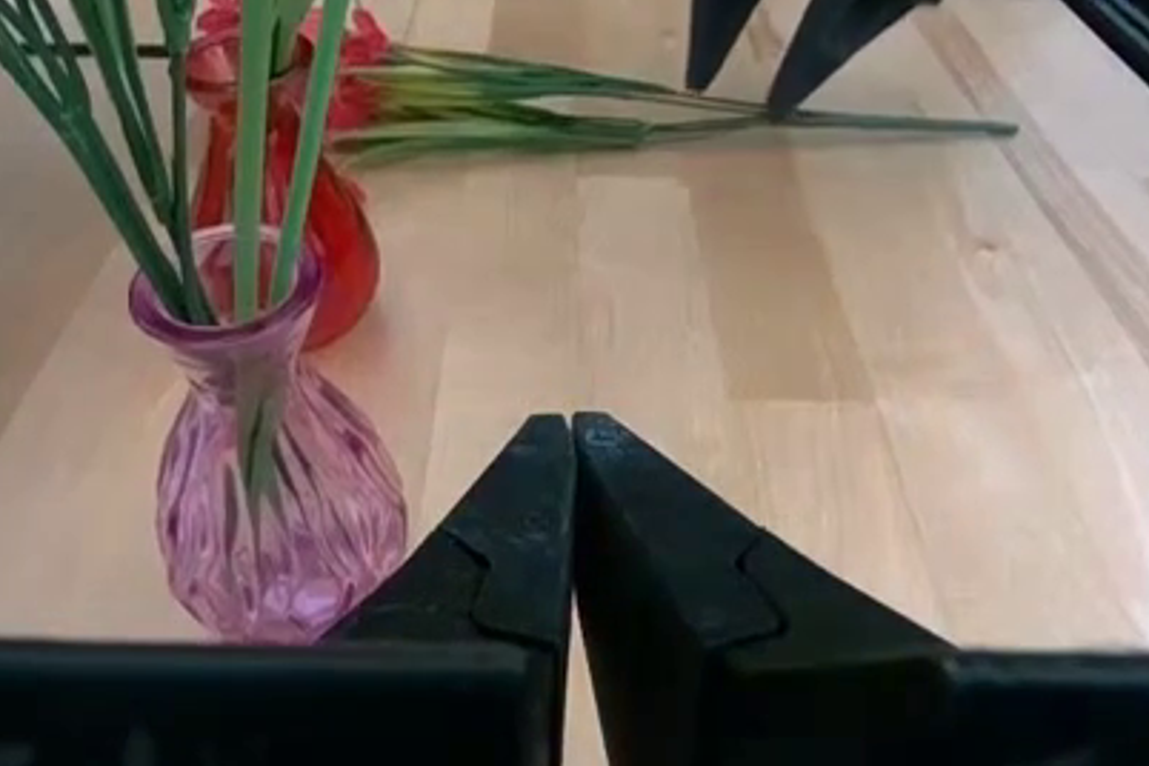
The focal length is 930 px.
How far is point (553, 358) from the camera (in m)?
0.324
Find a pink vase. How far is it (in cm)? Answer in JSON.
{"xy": [264, 458], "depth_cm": 20.0}
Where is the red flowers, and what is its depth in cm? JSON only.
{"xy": [681, 98], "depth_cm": 45.4}
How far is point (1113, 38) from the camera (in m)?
0.502
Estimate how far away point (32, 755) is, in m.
0.037
